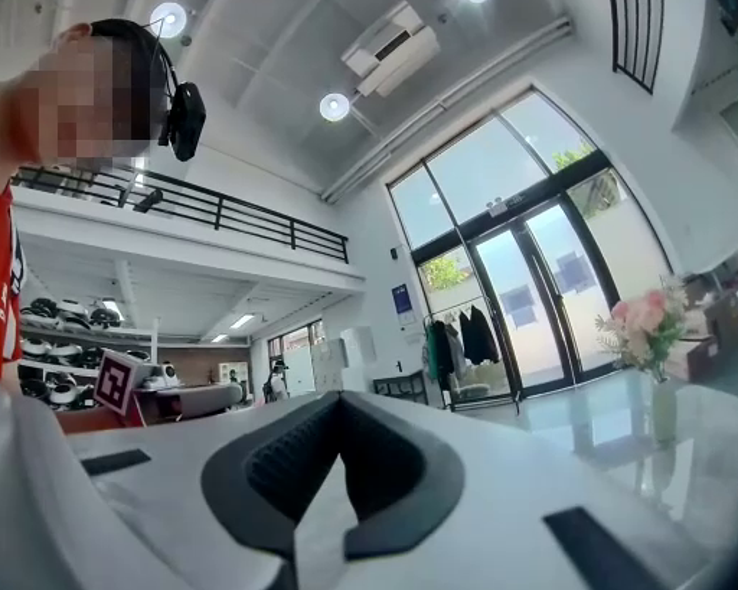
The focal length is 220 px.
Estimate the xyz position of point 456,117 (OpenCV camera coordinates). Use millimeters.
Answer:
(1652, -3106, 3088)

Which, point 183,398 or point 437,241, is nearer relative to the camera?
point 183,398

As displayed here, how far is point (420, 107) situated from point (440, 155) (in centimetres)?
103.2

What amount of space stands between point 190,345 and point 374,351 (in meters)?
5.448

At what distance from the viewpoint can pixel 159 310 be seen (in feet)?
10.765

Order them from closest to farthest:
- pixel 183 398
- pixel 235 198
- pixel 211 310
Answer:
1. pixel 183 398
2. pixel 235 198
3. pixel 211 310

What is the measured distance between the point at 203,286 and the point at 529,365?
5.039 meters

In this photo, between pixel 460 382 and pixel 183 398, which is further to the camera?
pixel 460 382

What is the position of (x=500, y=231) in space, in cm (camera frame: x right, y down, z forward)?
(204.6, -93.5, 304.5)

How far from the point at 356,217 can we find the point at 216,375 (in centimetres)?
604.1

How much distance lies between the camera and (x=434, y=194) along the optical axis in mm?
3749

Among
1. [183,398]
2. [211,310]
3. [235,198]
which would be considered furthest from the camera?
[211,310]

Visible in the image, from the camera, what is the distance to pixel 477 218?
3.226 meters

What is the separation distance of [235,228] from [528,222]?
4.346m

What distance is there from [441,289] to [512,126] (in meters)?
3.109

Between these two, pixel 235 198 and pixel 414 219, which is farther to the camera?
pixel 414 219

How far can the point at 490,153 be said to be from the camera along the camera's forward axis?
3.103 m

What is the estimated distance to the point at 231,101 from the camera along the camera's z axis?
108.01 inches

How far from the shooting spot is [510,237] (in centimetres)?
298.3

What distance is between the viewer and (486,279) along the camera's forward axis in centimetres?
317.8

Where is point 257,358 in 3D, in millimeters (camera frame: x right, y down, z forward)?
(-3451, 2051, 6174)

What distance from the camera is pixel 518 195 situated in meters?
2.805

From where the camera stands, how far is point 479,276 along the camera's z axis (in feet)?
10.560
